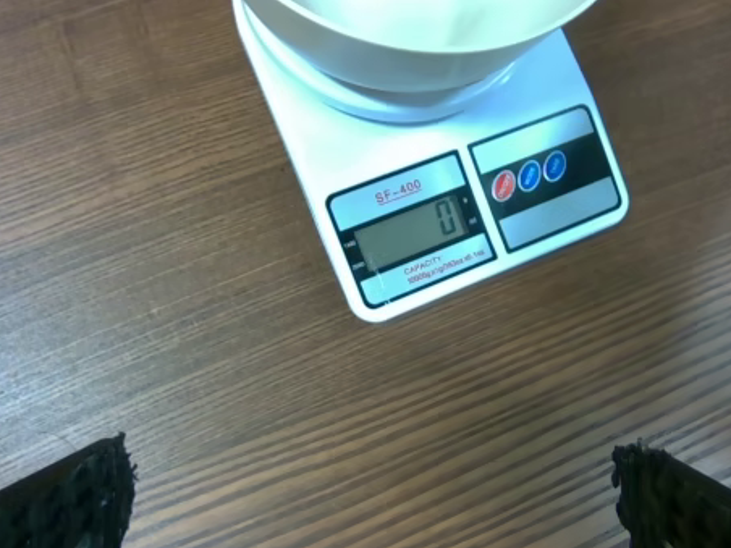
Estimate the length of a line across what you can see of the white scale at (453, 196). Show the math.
Actual size ≈ 14.9 cm
Opposite edges: (293, 164), (571, 52)
Size in pixels = sqrt((571 - 293)^2 + (164 - 52)^2) = 300 px
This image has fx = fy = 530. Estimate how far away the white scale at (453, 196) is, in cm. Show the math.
Depth = focal length * actual size / size in pixels = 530 * 14.9 / 300 = 26.3 cm
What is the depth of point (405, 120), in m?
0.24
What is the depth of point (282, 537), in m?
0.24
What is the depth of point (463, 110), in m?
0.25
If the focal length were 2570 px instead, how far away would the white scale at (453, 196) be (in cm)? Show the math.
Depth = focal length * actual size / size in pixels = 2570 * 14.9 / 300 = 127.6 cm
